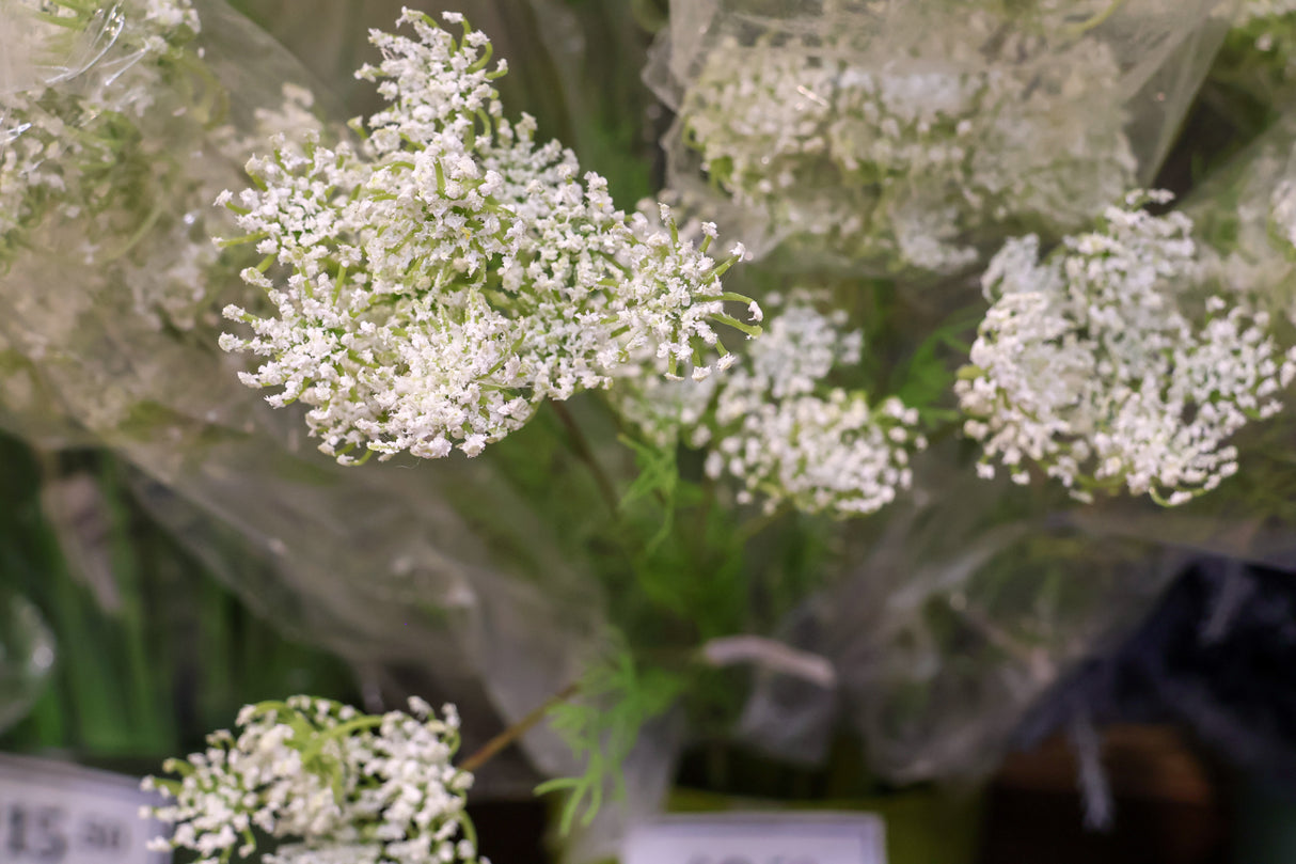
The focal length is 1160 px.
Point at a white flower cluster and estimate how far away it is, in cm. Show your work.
Location: (455, 267)
Edge pixels: (249, 236), (743, 302)
Span in pixels = sqrt((743 - 249)^2 + (302 - 236)^2) = 498 px
Actual span: about 10.5 cm
Depth = focal length * actual span / span in pixels = 1160 * 10.5 / 498 = 24.5 cm
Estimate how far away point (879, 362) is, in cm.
36.1
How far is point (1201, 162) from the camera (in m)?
0.350
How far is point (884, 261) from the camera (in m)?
0.327
